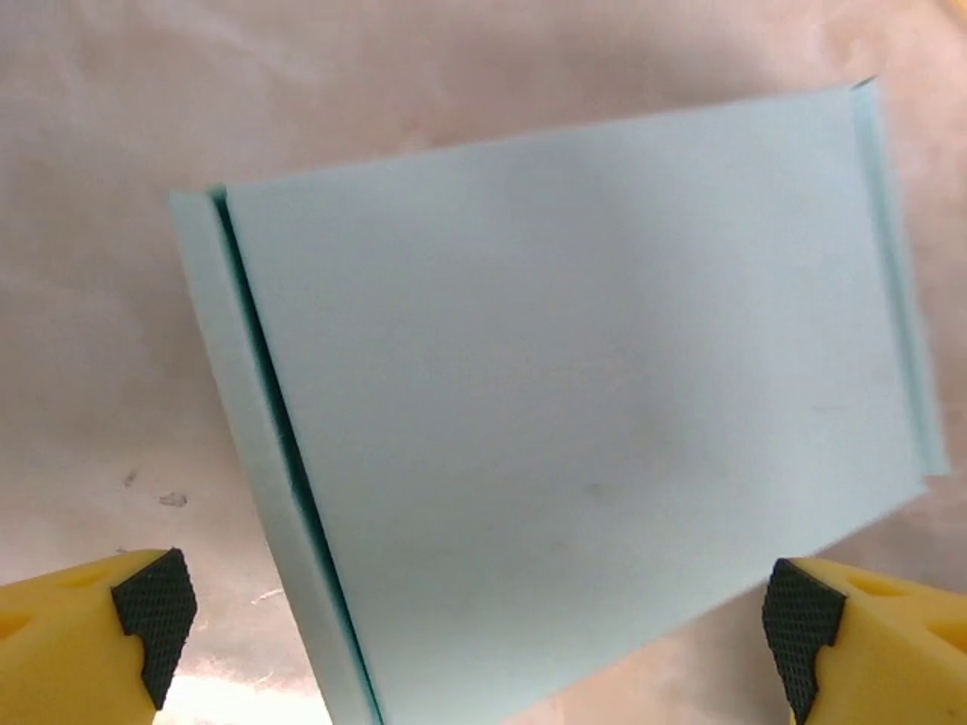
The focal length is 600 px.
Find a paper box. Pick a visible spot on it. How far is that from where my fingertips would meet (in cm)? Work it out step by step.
Where the fingertips would meet: pixel (478, 584), depth ≈ 9.4 cm
Paper box: pixel (573, 393), depth ≈ 10.9 cm
Ahead = object depth - fingertip depth = 10.9 - 9.4 = 1.5 cm
Right of the fingertips ≈ 1.7 cm
Down from the fingertips ≈ -3.0 cm
Straight-line distance = √(ahead² + right² + down²) = √(1.5² + 1.7² + (-3.0)²) = 3.8 cm
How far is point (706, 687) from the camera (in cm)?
17.5
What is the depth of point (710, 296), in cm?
12.1
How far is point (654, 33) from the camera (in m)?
0.167
